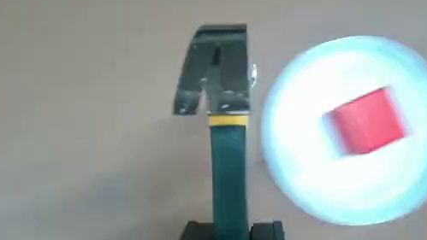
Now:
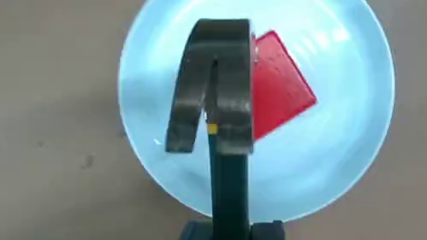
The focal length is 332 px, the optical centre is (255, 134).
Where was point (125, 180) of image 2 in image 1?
[262, 200]
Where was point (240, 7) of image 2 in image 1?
[343, 71]
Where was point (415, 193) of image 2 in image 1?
out of view
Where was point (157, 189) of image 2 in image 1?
[287, 206]
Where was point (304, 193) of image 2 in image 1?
[399, 200]
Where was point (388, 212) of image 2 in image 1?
out of view
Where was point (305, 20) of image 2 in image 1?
[386, 78]
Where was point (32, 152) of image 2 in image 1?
[191, 181]
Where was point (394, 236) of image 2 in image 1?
out of view
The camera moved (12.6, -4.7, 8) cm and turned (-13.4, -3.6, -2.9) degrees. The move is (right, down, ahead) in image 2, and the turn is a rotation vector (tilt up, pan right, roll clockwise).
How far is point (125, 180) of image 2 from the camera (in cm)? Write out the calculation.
In image 1: (262, 200)
Lens distortion: small
With the camera's turn undone = (262, 200) rotated by (13.4, 3.6, 2.9) degrees = (281, 122)
Shift in x = 281 − 125 = 156 px
Pixels from centre = 281 − 255 = 26 px
Depth = (focal length × move right − pixels from centre × move ahead) / shift = (332 × 12.6 − 26 × 8) / 156 = (4183.2 − 208) / 156 = 3975.2 / 156 = 25.5 cm
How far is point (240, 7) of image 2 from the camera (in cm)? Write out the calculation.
In image 1: (343, 71)
Lens distortion: small
With the camera's turn undone = (343, 71) rotated by (13.4, 3.6, 2.9) degrees = (379, -11)
Shift in x = 379 − 240 = 139 px
Pixels from centre = 379 − 255 = 124 px
Depth = (focal length × move right − pixels from centre × move ahead) / shift = (332 × 12.6 − 124 × 8) / 139 = (4183.2 − 992) / 139 = 3191.2 / 139 = 23.0 cm
